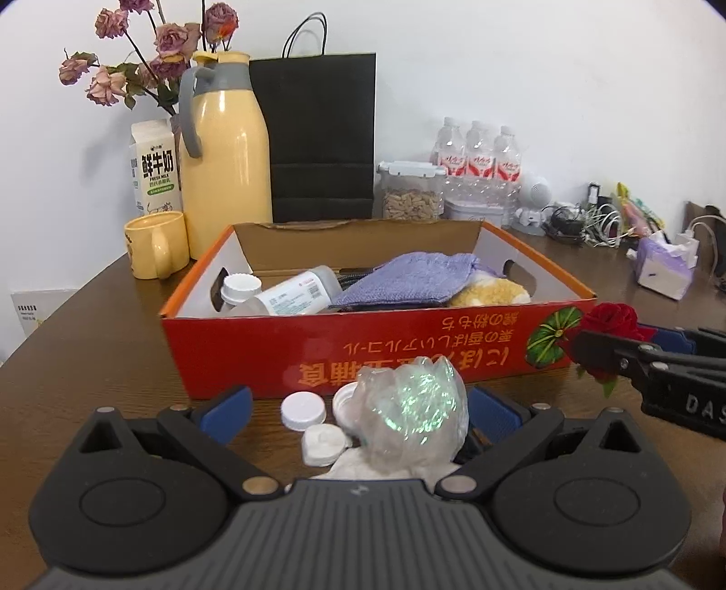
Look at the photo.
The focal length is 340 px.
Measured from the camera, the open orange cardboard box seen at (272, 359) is twenty-one centimetres away.
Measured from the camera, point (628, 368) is twelve centimetres away.
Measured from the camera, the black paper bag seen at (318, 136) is fifty-three centimetres away.
